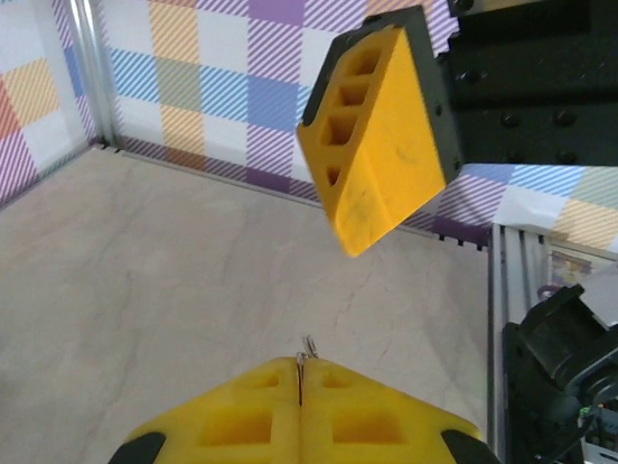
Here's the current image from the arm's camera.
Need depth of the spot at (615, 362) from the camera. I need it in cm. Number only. 38.1
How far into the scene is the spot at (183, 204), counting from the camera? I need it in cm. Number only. 69.6
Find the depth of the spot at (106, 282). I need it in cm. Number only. 55.9
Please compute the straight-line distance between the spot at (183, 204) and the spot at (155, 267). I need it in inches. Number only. 5.6
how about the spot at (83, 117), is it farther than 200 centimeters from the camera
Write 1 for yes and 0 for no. 0
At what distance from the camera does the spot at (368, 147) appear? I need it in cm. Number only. 11.4
